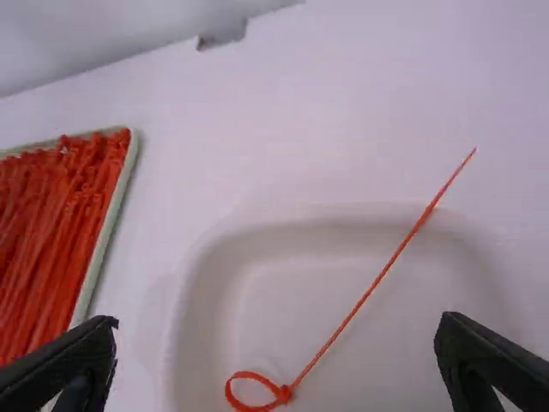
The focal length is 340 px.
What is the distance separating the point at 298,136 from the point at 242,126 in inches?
2.44

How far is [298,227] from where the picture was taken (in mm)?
215

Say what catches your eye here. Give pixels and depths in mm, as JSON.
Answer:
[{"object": "white bowl", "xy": [199, 284], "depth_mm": 226}]

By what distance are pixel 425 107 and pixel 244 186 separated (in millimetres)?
154

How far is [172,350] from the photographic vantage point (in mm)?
204

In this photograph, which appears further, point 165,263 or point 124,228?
point 124,228

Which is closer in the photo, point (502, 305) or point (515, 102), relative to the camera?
point (502, 305)

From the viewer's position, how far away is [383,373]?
0.618 feet

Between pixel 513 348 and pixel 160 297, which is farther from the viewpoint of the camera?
pixel 160 297

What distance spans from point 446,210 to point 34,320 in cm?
35.0

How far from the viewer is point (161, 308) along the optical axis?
267mm

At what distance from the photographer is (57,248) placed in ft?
1.052

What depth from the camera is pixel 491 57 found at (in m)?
0.246

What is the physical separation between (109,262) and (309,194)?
0.197m

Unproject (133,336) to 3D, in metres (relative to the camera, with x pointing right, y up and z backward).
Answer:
(-0.114, -0.101, -0.267)

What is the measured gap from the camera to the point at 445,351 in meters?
0.090

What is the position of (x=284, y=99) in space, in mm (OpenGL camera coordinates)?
(8, 102, -310)

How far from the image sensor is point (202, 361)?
0.218 metres
